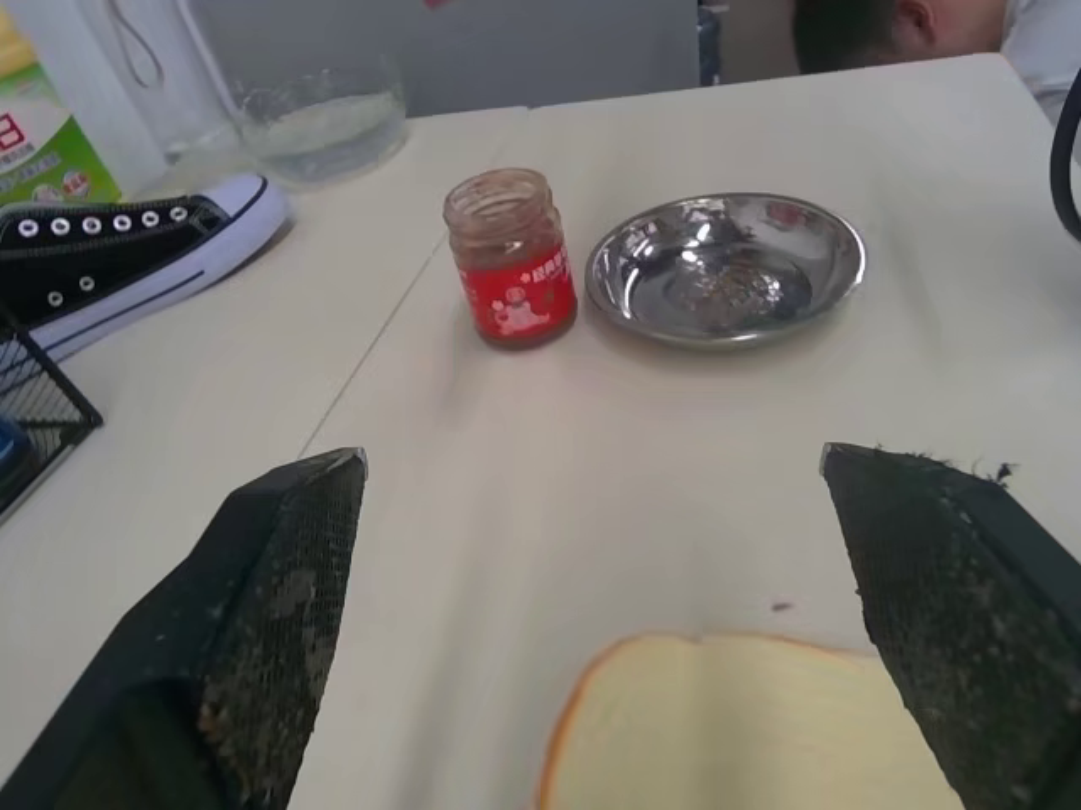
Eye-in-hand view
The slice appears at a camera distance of nineteen centimetres.
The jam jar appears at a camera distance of thirty-one centimetres.
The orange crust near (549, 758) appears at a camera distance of nineteen centimetres.
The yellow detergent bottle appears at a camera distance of fifty centimetres.
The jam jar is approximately five centimetres in width.
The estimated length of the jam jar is nine centimetres.
